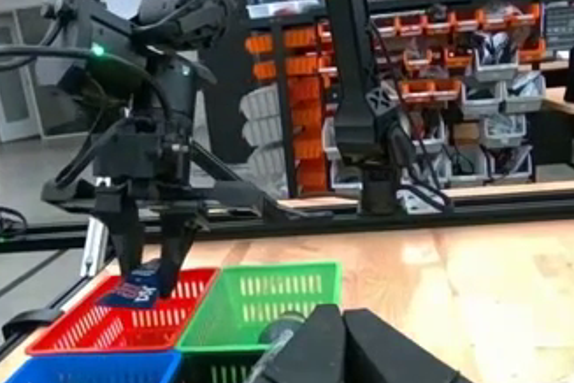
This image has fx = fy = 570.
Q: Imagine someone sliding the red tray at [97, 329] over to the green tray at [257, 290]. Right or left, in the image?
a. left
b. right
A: b.
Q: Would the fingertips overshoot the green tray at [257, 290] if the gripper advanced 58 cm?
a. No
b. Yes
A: b.
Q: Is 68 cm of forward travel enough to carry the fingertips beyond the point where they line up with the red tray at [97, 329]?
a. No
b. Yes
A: b.
